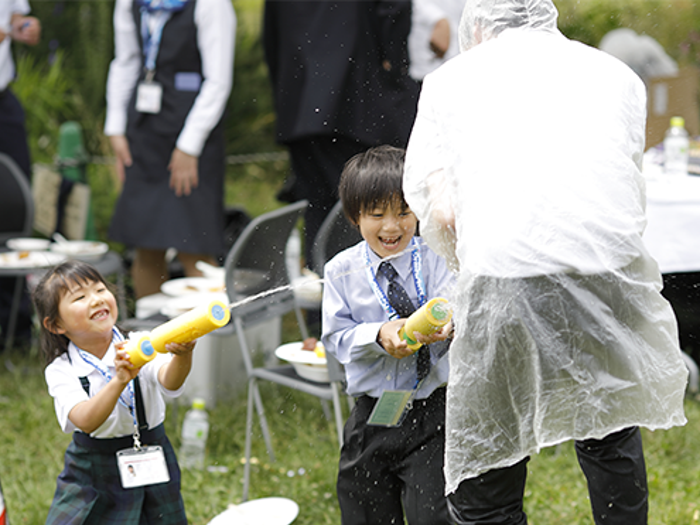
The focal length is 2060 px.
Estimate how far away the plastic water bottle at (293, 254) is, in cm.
925.0
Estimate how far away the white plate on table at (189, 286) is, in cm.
928.1
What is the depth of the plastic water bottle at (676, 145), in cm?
967.2
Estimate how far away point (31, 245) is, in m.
10.59
